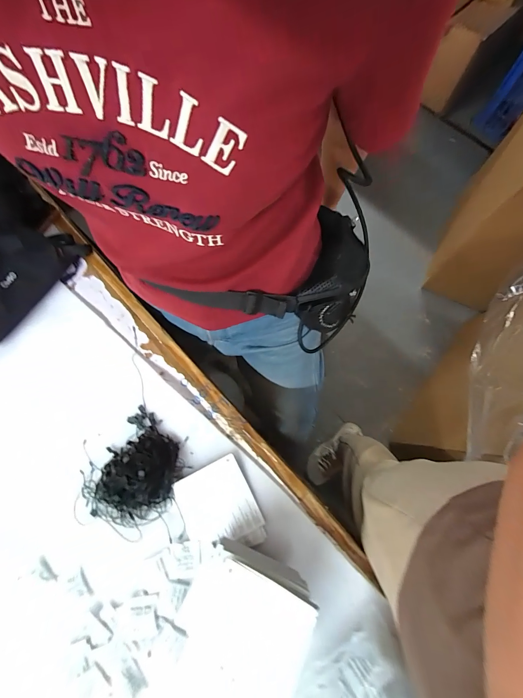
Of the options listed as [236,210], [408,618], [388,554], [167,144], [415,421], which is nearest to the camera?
[167,144]

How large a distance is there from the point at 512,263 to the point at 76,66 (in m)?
1.130

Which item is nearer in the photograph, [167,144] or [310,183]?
[167,144]

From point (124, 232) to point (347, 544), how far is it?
0.463m

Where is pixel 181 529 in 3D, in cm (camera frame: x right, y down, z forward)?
(-10.7, 24.1, 40.3)

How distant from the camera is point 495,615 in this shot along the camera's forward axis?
167 millimetres

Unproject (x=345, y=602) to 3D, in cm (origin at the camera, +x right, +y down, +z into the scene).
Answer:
(10.0, 30.1, 35.8)

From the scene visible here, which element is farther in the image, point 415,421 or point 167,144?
point 415,421

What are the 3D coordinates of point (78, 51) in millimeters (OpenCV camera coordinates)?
(-99, -161, 164)

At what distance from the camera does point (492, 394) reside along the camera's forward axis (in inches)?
27.12

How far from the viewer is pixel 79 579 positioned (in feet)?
1.284

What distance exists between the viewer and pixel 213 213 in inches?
9.10

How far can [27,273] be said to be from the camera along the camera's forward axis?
0.486m

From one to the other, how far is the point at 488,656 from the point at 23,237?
0.696 metres

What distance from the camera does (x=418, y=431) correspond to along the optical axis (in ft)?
3.616

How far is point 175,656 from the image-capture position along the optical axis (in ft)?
1.191

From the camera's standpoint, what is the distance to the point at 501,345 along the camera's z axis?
77.9 cm

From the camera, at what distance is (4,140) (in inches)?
8.28

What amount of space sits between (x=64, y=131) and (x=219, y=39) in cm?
11.6

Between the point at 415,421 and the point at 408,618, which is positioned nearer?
the point at 408,618

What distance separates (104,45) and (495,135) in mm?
1937

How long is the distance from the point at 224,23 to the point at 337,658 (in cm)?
54.6

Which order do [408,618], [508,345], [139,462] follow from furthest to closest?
1. [508,345]
2. [139,462]
3. [408,618]
